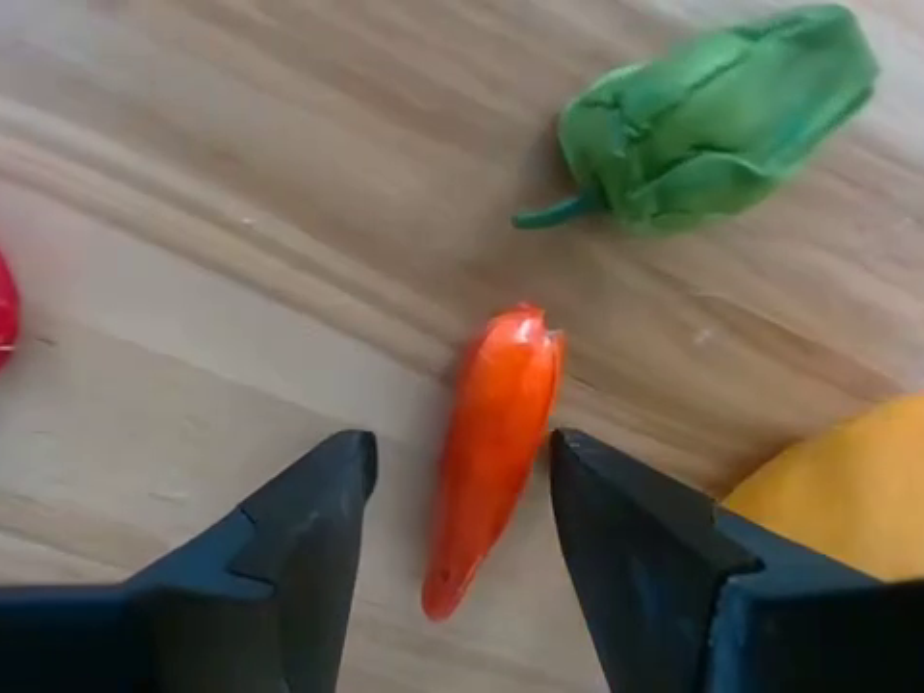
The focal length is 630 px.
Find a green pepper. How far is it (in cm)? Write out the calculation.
Location: (695, 126)
Edge pixels: (662, 59), (724, 217)
Apparent size = sqrt((724 - 662)^2 + (217 - 59)^2) = 170 px
True size ≈ 2.2 cm
Depth = focal length * true size / apparent size = 630 * 2.2 / 170 = 8.2 cm
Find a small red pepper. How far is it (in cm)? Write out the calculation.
Location: (513, 366)
Edge pixels: (444, 452), (527, 475)
Apparent size = sqrt((527 - 444)^2 + (475 - 452)^2) = 86 px
True size ≈ 1.4 cm
Depth = focal length * true size / apparent size = 630 * 1.4 / 86 = 10.3 cm
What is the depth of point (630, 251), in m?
0.099
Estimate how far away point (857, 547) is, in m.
0.080
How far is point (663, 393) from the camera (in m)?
0.108
